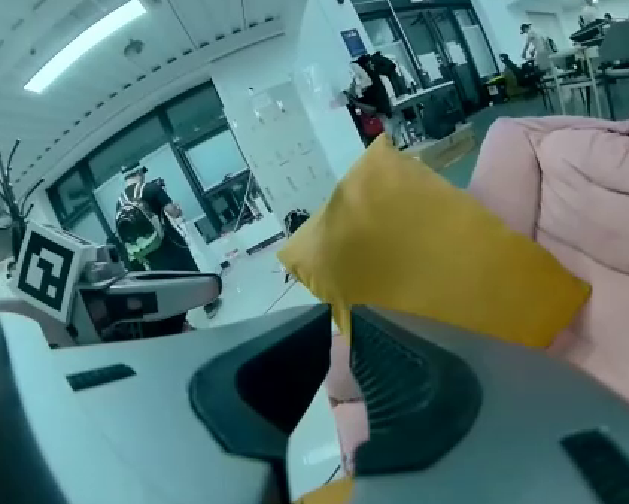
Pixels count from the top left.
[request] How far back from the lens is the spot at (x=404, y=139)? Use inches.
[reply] 110.3 in
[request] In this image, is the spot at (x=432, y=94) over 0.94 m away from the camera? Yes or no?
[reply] yes
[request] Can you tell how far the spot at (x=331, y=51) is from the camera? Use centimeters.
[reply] 238.8 cm
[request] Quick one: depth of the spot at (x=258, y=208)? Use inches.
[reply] 125.1 in
